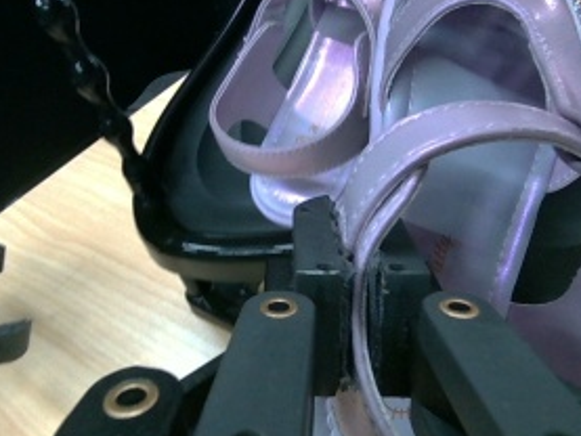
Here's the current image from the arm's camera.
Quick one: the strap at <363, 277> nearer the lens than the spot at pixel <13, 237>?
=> yep
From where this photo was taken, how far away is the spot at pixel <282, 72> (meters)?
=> about 0.216 meters
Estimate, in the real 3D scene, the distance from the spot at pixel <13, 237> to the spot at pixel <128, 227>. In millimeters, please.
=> about 113 millimeters
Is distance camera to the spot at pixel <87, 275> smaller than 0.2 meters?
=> nope
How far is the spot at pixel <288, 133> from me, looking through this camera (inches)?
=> about 8.5 inches
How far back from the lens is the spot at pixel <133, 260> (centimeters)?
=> about 36.6 centimeters
